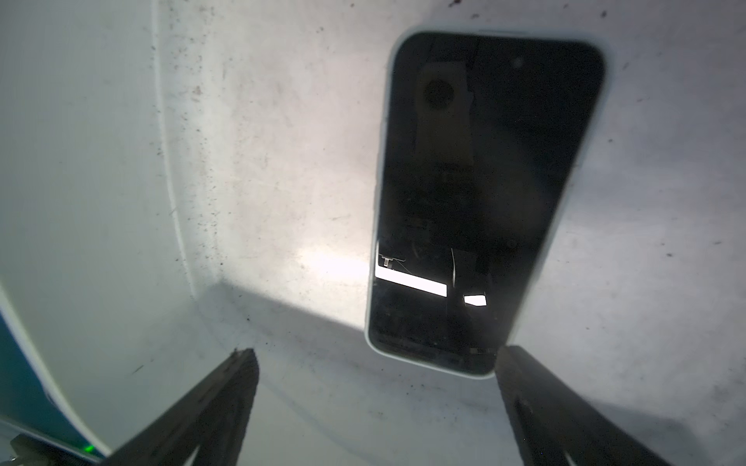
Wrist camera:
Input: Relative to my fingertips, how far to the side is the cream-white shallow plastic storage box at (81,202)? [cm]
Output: The arm's lateral step to align the jaws with the cream-white shallow plastic storage box at (81,202) is 12.5 cm left.
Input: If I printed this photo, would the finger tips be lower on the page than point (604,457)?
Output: No.
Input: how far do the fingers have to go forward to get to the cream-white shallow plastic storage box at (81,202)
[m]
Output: Only counting the approach direction, the cream-white shallow plastic storage box at (81,202) is forward of the fingertip plane by 0.037 m.
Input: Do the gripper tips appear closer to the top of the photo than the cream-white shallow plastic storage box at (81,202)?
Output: No.
